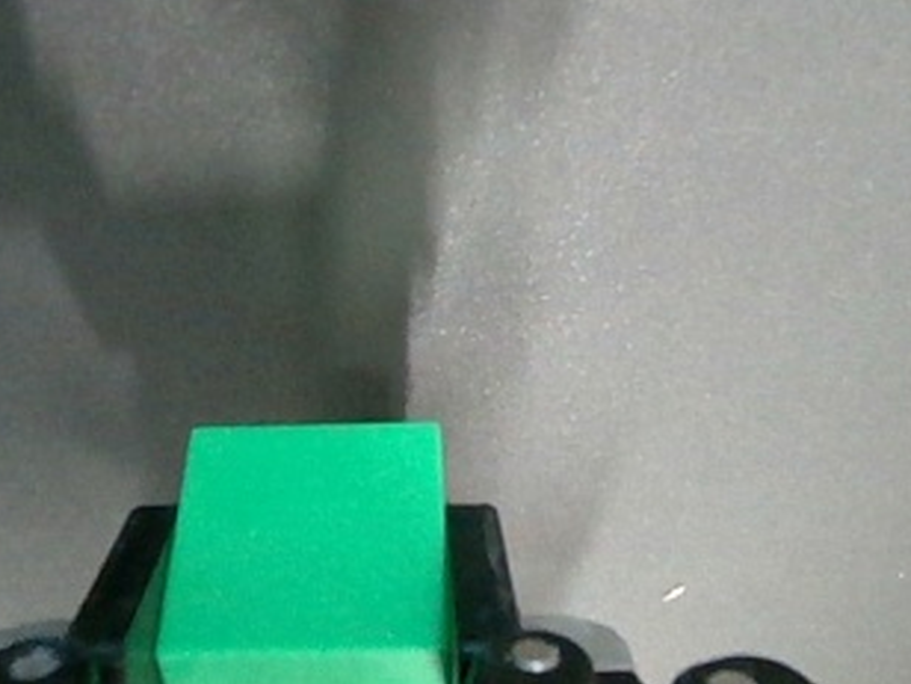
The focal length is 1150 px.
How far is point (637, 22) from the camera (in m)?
0.145
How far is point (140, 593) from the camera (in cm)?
13.6
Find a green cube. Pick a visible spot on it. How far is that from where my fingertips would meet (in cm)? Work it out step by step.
Where the fingertips would meet: at (315, 621), depth ≈ 16.4 cm
Green cube: at (303, 649), depth ≈ 12.9 cm
Ahead = object depth - fingertip depth = 12.9 - 16.4 = -3.5 cm
Right of the fingertips ≈ 0.1 cm
Down from the fingertips ≈ -1.0 cm
Straight-line distance = sqrt(ahead^2 + right^2 + down^2) = sqrt((-3.5)^2 + 0.1^2 + (-1.0)^2) = 3.6 cm
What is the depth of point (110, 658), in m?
0.124
